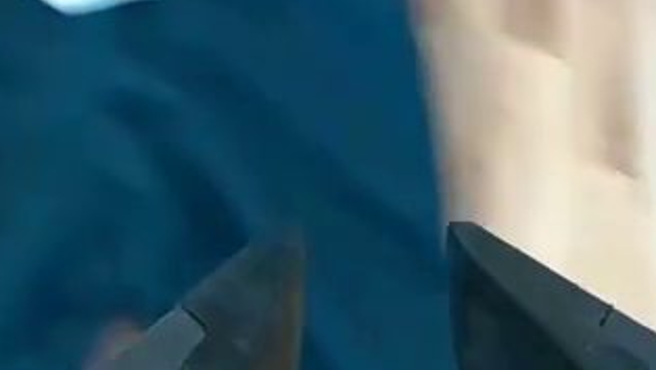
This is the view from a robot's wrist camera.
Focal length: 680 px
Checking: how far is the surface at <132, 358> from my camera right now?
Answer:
6.4 cm
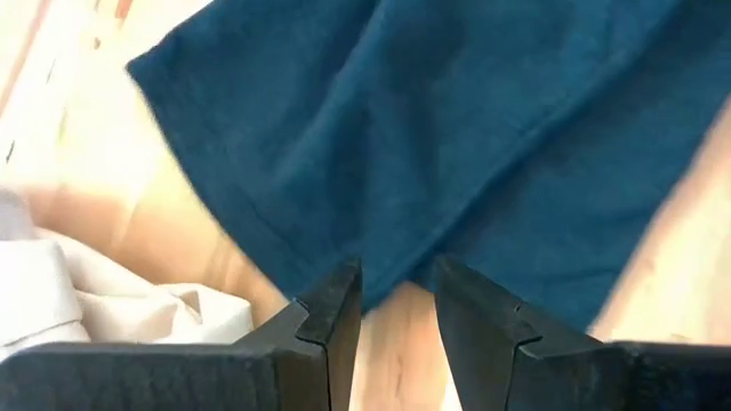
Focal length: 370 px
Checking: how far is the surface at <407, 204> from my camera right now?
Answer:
18.2 cm
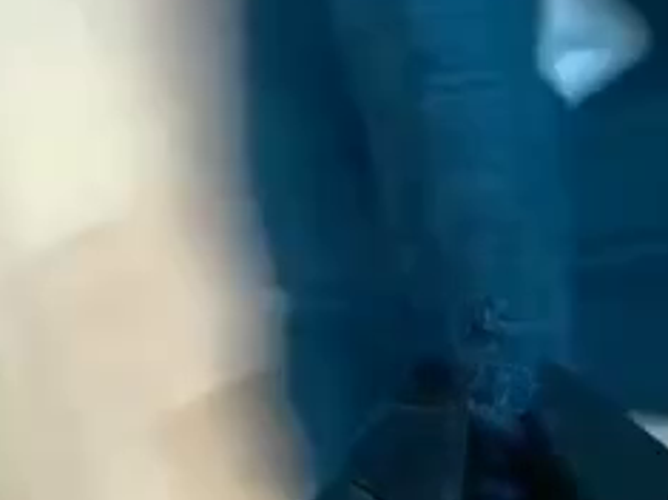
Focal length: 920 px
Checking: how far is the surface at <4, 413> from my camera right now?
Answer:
32.6 cm
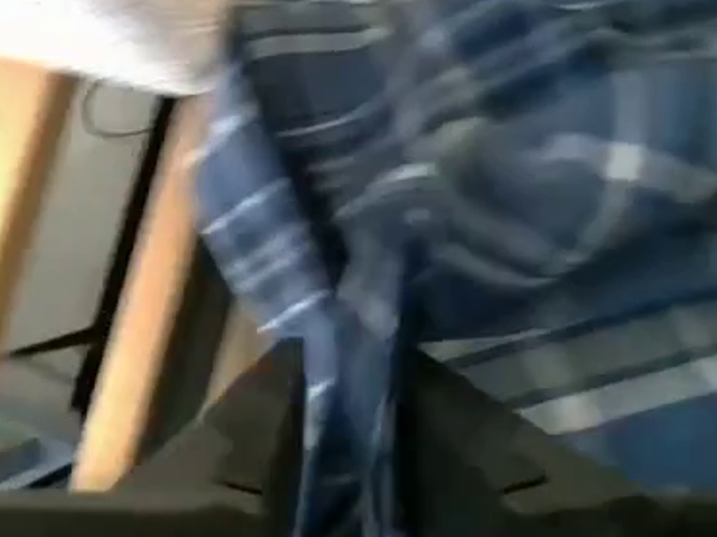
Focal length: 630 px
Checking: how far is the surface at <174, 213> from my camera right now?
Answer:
24.9 cm
